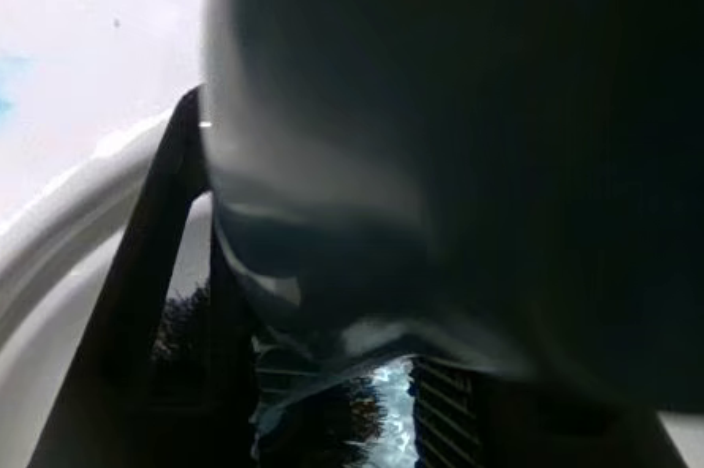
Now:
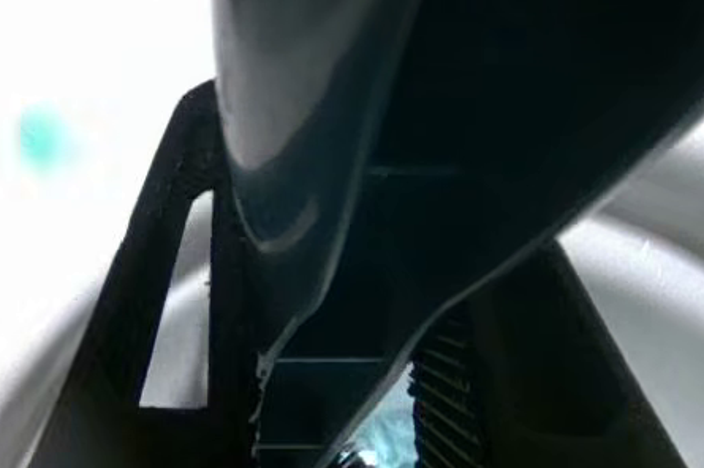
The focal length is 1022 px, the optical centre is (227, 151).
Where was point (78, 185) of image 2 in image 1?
[9, 139]
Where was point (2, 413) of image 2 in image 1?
out of view
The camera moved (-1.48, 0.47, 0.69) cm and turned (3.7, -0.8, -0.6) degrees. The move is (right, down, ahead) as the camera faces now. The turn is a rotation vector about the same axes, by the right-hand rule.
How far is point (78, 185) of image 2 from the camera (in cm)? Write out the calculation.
In image 1: (9, 139)
Lens distortion: small
With the camera's turn undone = (9, 139) rotated by (-3.7, 0.8, 0.6) degrees = (23, 203)
Shift in x = 23 - 78 = -55 px
Pixels from centre = 23 - 227 = -204 px
Depth = (focal length · move right - pixels from centre · move ahead) / shift = (1022 · (-1.48) - (-204) · 0.69) / (-55) = (-1512.56 - (-140.76)) / (-55) = -1371.8 / (-55) = 24.9 cm
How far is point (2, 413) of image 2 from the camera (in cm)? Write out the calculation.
In image 1: out of view, so can't triangulate
Depth by eye ≈ 24.1 cm
